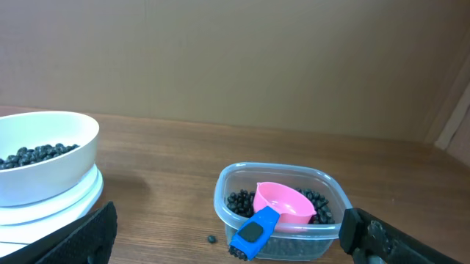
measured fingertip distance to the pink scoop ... 24.1 cm
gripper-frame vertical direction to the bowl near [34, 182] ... Down
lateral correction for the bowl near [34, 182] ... Left by 21.8 cm
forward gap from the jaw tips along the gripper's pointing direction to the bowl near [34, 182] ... 13.9 cm
